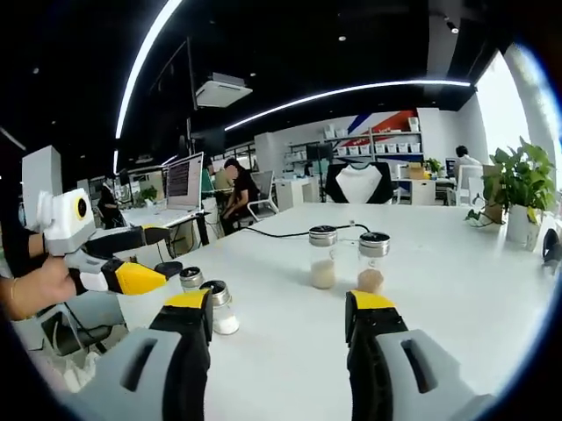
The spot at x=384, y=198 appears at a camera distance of 3.3 feet.
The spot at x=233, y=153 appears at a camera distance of 19.2 feet.
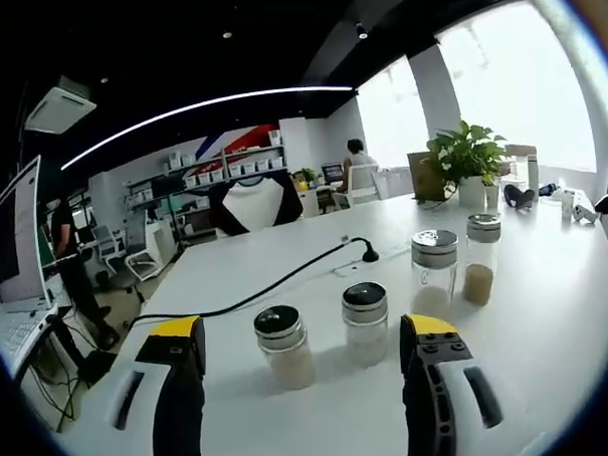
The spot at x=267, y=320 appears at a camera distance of 0.6 feet.
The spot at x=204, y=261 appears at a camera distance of 2.1 feet.
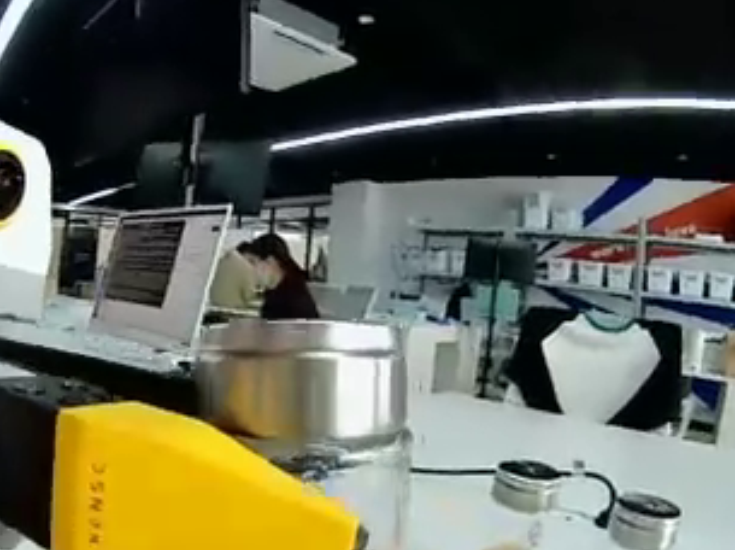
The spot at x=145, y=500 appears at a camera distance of 0.2 feet.
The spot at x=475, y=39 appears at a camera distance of 10.8 feet.
